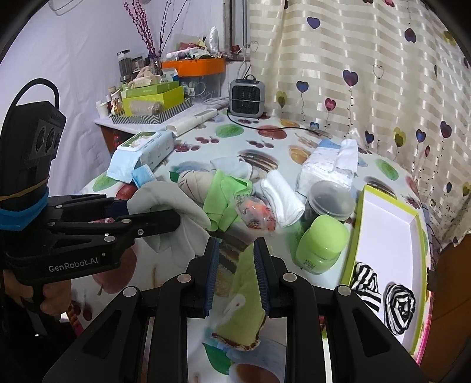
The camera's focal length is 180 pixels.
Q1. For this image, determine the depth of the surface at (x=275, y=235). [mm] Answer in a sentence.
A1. The camera is separated from the surface at (x=275, y=235) by 251 millimeters.

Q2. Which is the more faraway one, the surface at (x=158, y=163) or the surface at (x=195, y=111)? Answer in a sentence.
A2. As for the surface at (x=158, y=163) and the surface at (x=195, y=111), the farther away is the surface at (x=195, y=111).

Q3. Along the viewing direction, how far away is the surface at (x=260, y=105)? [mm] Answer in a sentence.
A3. The image puts the surface at (x=260, y=105) at a depth of 541 millimeters.

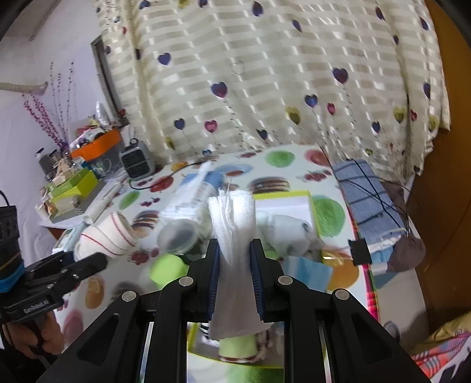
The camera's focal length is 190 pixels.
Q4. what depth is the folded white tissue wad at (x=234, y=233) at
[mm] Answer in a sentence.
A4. Relative to the camera, the folded white tissue wad at (x=234, y=233) sits at a depth of 114 millimeters.

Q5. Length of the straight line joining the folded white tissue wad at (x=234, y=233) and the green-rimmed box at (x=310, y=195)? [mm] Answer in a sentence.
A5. The 3D distance between the folded white tissue wad at (x=234, y=233) and the green-rimmed box at (x=310, y=195) comes to 242 millimeters.

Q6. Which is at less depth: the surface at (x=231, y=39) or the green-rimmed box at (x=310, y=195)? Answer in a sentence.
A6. Of the surface at (x=231, y=39) and the green-rimmed box at (x=310, y=195), the shallower in depth is the green-rimmed box at (x=310, y=195).

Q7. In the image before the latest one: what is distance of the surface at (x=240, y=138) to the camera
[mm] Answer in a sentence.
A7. By my estimate, the surface at (x=240, y=138) is 466 millimeters from the camera.

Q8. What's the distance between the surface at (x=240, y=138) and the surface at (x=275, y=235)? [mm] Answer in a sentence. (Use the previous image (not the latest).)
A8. The direct distance between the surface at (x=240, y=138) and the surface at (x=275, y=235) works out to 306 millimeters.

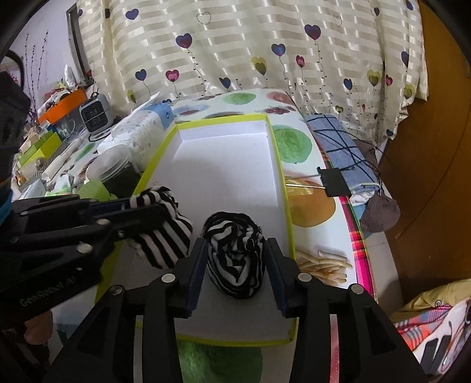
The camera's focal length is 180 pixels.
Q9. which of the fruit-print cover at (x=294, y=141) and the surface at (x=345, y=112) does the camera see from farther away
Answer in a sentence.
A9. Depth comparison of the fruit-print cover at (x=294, y=141) and the surface at (x=345, y=112): the farther is the surface at (x=345, y=112).

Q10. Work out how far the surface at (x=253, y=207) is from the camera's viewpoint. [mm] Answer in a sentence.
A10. The camera is separated from the surface at (x=253, y=207) by 182 millimeters.

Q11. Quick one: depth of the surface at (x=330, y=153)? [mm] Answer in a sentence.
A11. By my estimate, the surface at (x=330, y=153) is 507 millimeters from the camera.

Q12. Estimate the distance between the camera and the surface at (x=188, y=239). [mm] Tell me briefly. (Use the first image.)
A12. The depth of the surface at (x=188, y=239) is 148 millimeters.

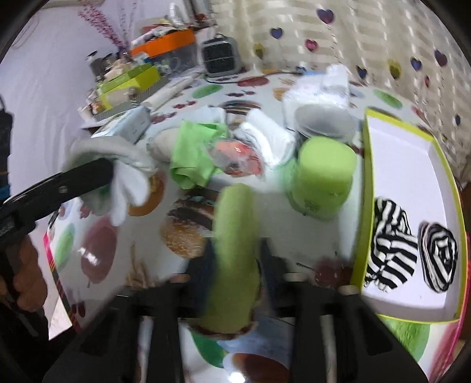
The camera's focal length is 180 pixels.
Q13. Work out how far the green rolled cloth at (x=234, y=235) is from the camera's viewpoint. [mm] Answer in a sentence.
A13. The range from the camera to the green rolled cloth at (x=234, y=235) is 111 millimeters.

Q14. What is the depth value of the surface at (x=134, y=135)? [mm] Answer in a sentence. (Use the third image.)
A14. Relative to the camera, the surface at (x=134, y=135) sits at a depth of 217 millimeters.

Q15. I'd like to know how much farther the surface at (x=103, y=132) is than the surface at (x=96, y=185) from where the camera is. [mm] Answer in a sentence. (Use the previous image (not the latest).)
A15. The additional distance from the camera to the surface at (x=103, y=132), beyond the surface at (x=96, y=185), is 318 millimeters.

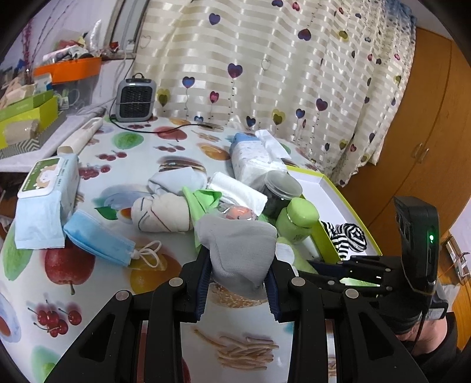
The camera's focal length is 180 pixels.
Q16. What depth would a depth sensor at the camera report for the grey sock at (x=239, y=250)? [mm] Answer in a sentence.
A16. Looking through the camera, the grey sock at (x=239, y=250) is about 90 millimeters away.

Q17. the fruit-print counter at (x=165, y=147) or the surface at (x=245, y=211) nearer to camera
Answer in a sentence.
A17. Weighing the fruit-print counter at (x=165, y=147) against the surface at (x=245, y=211) for camera distance, the nearer is the surface at (x=245, y=211).

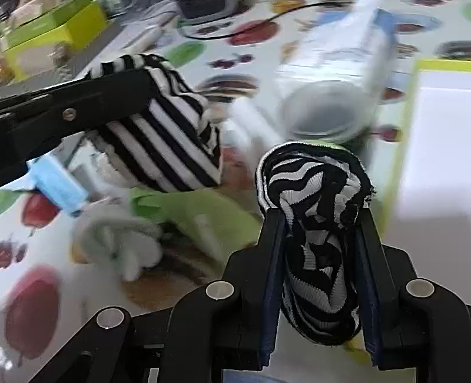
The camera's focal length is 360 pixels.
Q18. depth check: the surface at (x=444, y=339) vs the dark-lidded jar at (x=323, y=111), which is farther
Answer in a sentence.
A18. As for the surface at (x=444, y=339) and the dark-lidded jar at (x=323, y=111), the farther away is the dark-lidded jar at (x=323, y=111).

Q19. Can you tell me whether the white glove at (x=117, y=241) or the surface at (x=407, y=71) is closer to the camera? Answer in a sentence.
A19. Of the white glove at (x=117, y=241) and the surface at (x=407, y=71), the one in front from the camera's view is the white glove at (x=117, y=241).

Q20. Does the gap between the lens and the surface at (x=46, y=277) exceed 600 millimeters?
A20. no

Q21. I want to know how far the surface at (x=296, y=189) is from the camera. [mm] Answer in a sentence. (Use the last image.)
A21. Seen from the camera, the surface at (x=296, y=189) lies at a depth of 119 millimeters.

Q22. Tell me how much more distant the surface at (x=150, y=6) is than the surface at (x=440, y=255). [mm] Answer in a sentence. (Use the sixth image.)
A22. The camera's distance to the surface at (x=150, y=6) is greater than its distance to the surface at (x=440, y=255) by 642 millimeters.

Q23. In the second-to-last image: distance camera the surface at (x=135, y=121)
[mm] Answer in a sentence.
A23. Along the camera's viewing axis, the surface at (x=135, y=121) is 451 millimeters out.

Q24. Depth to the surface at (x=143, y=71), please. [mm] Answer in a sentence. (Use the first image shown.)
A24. The distance from the camera to the surface at (x=143, y=71) is 749 millimeters.

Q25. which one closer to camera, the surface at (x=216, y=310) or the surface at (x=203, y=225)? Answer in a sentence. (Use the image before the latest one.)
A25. Between the surface at (x=216, y=310) and the surface at (x=203, y=225), the one more in the foreground is the surface at (x=203, y=225).

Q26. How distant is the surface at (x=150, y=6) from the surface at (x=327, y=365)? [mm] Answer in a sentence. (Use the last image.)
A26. distance from the surface at (x=327, y=365) to the surface at (x=150, y=6) is roughly 922 millimeters

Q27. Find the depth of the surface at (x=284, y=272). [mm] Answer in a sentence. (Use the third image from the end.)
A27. The surface at (x=284, y=272) has a depth from the camera of 82 millimeters.

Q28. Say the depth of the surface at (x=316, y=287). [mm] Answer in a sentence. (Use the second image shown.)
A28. The surface at (x=316, y=287) lies at roughly 165 millimeters from the camera.

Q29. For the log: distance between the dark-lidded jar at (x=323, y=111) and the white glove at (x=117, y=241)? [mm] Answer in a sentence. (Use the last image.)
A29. As the crow flies, the dark-lidded jar at (x=323, y=111) to the white glove at (x=117, y=241) is 191 millimeters.

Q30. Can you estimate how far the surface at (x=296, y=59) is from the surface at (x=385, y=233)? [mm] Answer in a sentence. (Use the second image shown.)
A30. The direct distance between the surface at (x=385, y=233) and the surface at (x=296, y=59) works out to 610 millimeters.

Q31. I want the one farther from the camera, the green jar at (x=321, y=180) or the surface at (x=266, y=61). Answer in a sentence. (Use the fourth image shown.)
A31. When the green jar at (x=321, y=180) and the surface at (x=266, y=61) are compared by camera distance, the farther is the surface at (x=266, y=61).

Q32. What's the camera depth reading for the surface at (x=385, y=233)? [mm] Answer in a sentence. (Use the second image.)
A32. From where the picture was taken, the surface at (x=385, y=233) is about 420 millimeters away.

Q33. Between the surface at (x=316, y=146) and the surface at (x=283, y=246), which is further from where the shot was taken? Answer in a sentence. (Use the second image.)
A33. For the surface at (x=283, y=246) versus the surface at (x=316, y=146), the deeper object is the surface at (x=316, y=146).

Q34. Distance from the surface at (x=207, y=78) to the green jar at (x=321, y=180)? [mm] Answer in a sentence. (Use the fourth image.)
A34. The distance from the green jar at (x=321, y=180) to the surface at (x=207, y=78) is 565 millimeters.

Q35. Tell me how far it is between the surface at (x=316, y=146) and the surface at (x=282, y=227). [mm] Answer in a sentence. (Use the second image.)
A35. A straight line from the surface at (x=316, y=146) to the surface at (x=282, y=227) would be 397 millimeters long.

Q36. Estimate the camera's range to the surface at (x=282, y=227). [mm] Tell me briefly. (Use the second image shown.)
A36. The surface at (x=282, y=227) is at a depth of 235 millimeters.

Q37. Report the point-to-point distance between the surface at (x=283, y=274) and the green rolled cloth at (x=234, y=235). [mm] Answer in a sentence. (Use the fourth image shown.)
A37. A straight line from the surface at (x=283, y=274) to the green rolled cloth at (x=234, y=235) would be 42 millimeters long.

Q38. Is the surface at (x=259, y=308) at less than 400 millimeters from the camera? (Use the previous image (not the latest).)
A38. yes

